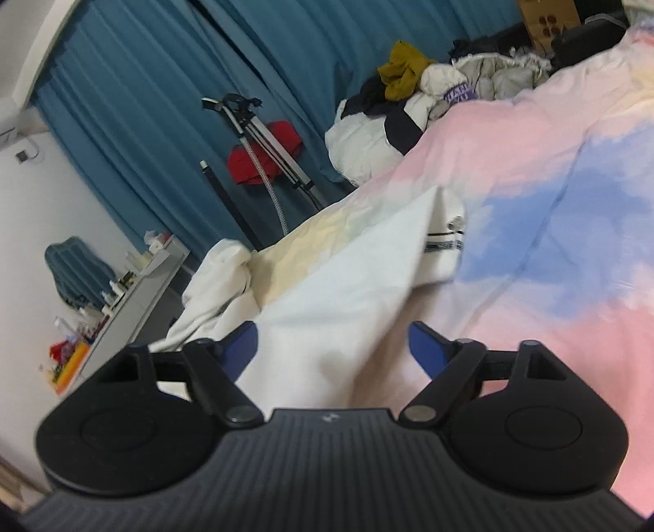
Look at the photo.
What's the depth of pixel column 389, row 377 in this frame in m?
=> 0.26
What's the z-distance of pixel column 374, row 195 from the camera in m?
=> 0.52
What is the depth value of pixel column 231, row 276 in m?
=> 0.48
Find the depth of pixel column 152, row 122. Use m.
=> 1.50
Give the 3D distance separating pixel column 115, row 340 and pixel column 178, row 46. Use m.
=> 1.59
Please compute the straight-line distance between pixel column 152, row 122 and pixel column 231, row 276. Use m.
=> 1.63
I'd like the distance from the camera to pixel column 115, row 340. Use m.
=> 1.13
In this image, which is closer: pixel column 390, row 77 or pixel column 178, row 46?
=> pixel column 390, row 77
